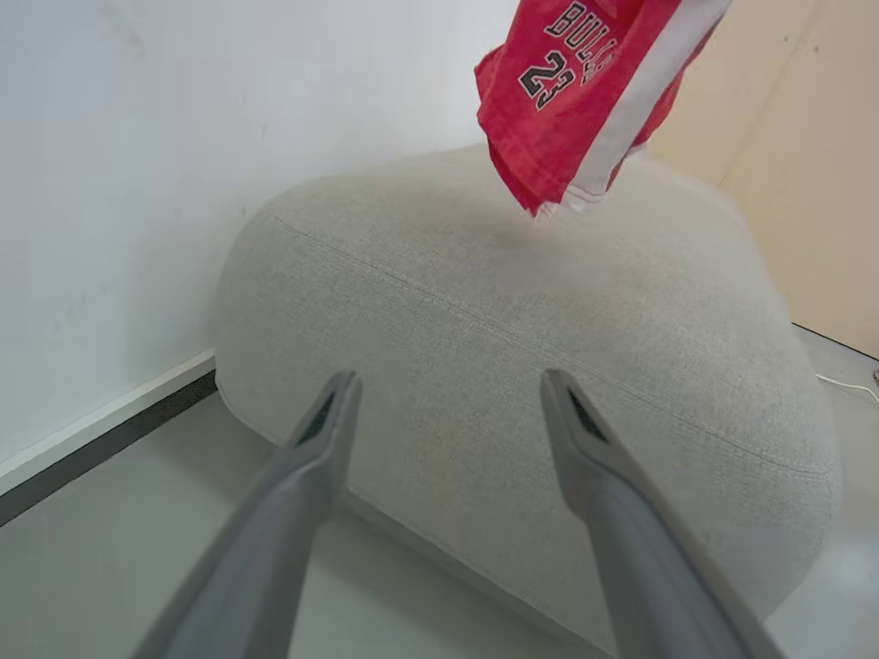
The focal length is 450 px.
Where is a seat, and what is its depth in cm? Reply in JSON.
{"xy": [493, 302], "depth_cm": 34.3}
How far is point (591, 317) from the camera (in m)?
0.341
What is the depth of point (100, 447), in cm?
48.8
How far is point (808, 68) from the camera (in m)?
1.171
